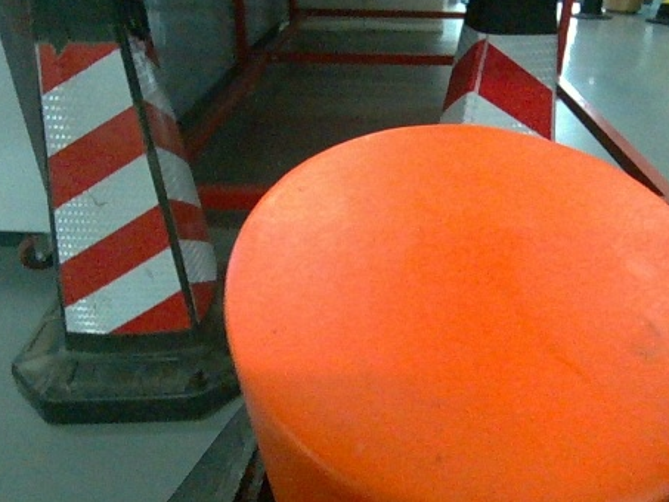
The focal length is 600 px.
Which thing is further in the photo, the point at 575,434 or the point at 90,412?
the point at 90,412

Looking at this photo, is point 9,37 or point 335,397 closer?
point 335,397

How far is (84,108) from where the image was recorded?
76.3 centimetres

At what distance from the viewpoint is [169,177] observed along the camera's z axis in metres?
0.831

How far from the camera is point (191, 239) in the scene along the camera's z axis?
2.923ft

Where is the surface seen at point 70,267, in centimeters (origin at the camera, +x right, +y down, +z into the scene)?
(-36.4, 2.4, 84.4)

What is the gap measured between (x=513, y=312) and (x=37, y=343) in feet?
3.282

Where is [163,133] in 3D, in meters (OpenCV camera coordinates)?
(-0.232, -0.160, 0.831)

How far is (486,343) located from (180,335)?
0.865m

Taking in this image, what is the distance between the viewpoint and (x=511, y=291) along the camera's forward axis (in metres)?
0.072

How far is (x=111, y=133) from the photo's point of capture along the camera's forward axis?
77.6 centimetres

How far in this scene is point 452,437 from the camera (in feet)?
0.229

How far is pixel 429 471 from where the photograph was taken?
0.069 m

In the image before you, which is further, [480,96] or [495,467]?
[480,96]

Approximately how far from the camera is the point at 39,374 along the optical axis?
88.1cm

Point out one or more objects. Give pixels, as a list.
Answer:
- orange cylinder (479,347)

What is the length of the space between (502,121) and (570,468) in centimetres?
78.8

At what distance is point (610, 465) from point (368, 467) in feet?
0.091
